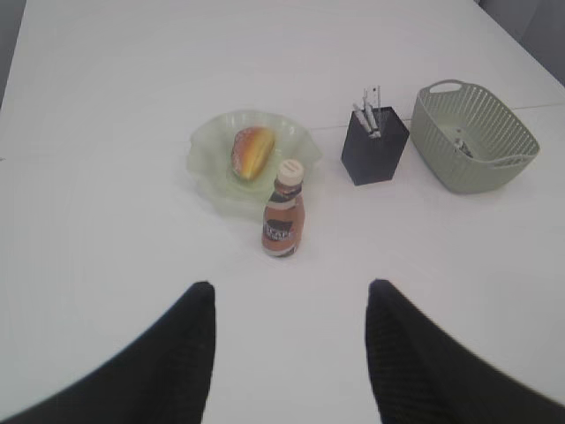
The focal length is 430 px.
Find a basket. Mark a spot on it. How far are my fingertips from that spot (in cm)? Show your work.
Where the fingertips would meet: at (291, 312), depth ≈ 12.0 cm
Basket: at (471, 140), depth ≈ 84.6 cm
Ahead = object depth - fingertip depth = 84.6 - 12.0 = 72.6 cm
Right of the fingertips ≈ 36.3 cm
Down from the fingertips ≈ -14.1 cm
Straight-line distance = sqrt(ahead^2 + right^2 + down^2) = sqrt(72.6^2 + 36.3^2 + (-14.1)^2) = 82.4 cm
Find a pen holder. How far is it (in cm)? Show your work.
Location: (369, 159)
Opposite edges: (342, 151), (406, 140)
Size in the image = sqrt((406 - 342)^2 + (151 - 140)^2) = 65 px
True size ≈ 11.2 cm
Distance = focal length * true size / size in the image = 430 * 11.2 / 65 = 74.1 cm
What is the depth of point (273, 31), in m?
1.055
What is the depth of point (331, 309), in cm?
58.8
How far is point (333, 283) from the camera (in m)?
0.616
